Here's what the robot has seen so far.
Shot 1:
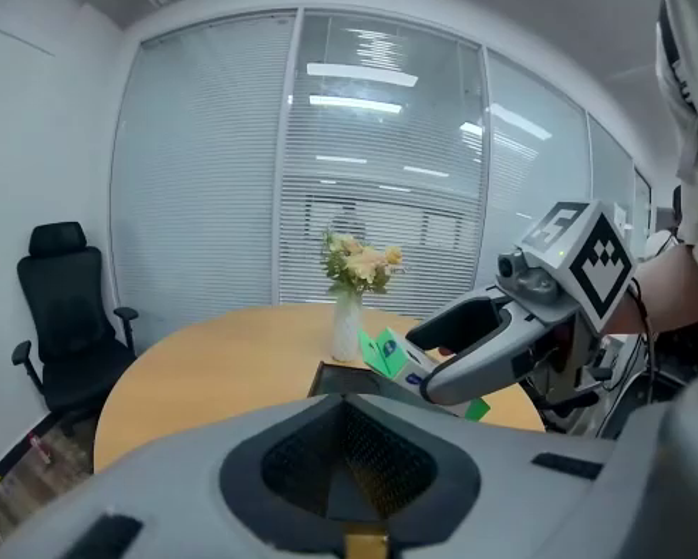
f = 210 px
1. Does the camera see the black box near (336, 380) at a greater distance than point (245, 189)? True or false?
False.
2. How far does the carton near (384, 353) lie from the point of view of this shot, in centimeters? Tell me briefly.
The camera is 17.0 cm from the carton near (384, 353).
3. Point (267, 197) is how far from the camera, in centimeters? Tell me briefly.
It's 91.9 cm away.
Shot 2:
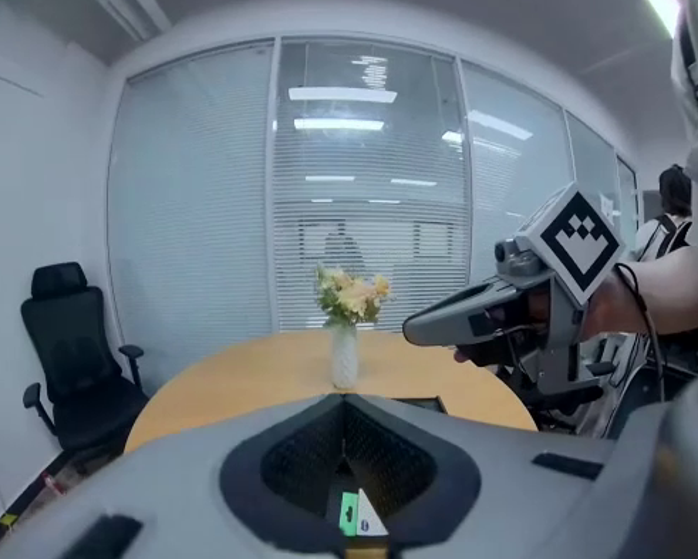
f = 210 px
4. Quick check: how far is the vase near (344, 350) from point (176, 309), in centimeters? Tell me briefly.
approx 102.1 cm
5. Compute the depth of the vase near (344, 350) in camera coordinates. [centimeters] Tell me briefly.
The depth is 50.9 cm.
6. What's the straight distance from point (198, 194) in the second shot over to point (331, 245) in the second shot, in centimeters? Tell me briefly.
Looks like 71.7 cm.
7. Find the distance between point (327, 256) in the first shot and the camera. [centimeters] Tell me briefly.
Approximately 47.5 cm.
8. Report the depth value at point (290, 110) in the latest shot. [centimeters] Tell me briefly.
Estimated at 88.5 cm.
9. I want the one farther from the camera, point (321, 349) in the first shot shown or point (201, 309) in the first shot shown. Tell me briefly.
Point (201, 309) in the first shot shown is more distant.
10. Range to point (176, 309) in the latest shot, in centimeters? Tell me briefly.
The depth is 95.7 cm.
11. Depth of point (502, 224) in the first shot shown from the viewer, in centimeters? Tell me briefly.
Approximately 102.4 cm.
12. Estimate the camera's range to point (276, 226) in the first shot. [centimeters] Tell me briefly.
94.4 cm from the camera.
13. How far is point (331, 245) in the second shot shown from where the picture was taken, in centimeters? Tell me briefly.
101.3 cm, roughly.
